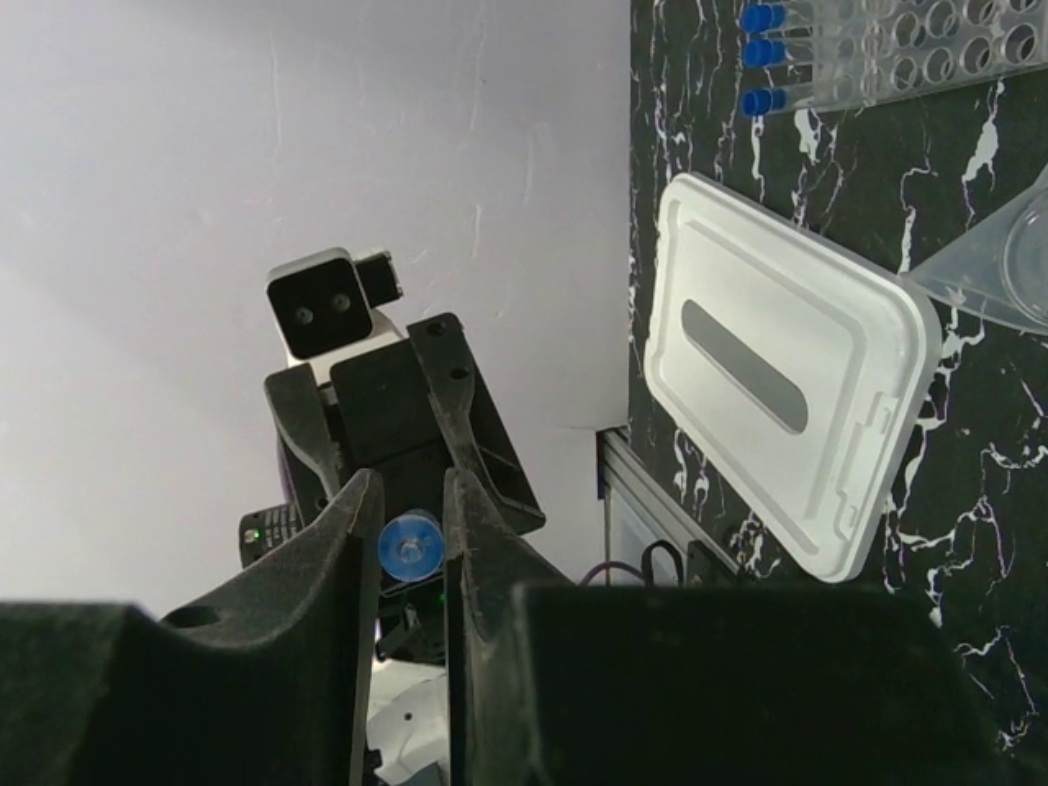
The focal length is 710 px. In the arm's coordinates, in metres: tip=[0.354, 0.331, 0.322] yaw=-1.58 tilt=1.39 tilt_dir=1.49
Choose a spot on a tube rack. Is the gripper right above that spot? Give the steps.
Tube rack: at (934, 40)
Spot straight below the gripper: right of the picture
Offset right in the picture ≈ -0.217 m
Offset up in the picture ≈ 0.000 m
Picture right, in the arm's axes = (cos(yaw), sin(yaw)) = (cos(-1.58), sin(-1.58)) = (-0.009, -1.000)
Picture up, in the arm's axes = (-sin(yaw), cos(yaw)) = (1.000, -0.009)
Move = offset right × picture right + offset up × picture up = -0.217 × (-0.009, -1.000) + 0.000 × (1.000, -0.009) = (0.002, 0.217) m
Target = tip + move = (0.354, 0.331) + (0.002, 0.217) = (0.356, 0.548) m
Length of the move = √(0.002² + 0.217²) = 0.217 m
Lined up (within 0.02 m)? 0.217 ≥ 0.02, so no
